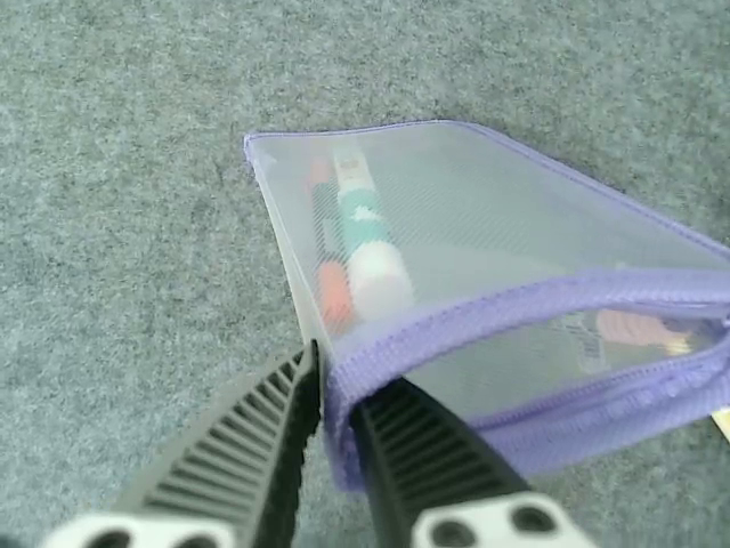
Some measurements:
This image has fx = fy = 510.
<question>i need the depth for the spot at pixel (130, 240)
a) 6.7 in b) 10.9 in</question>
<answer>b</answer>
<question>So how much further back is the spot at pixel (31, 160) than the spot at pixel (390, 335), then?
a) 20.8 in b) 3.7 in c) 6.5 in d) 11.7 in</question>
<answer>c</answer>
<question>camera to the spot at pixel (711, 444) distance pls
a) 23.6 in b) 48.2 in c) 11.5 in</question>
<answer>c</answer>
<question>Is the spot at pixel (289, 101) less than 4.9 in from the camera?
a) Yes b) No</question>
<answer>b</answer>
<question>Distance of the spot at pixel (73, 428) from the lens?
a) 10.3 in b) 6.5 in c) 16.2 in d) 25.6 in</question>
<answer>a</answer>
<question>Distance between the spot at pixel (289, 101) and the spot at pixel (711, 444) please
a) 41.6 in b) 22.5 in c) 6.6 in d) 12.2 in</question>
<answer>d</answer>
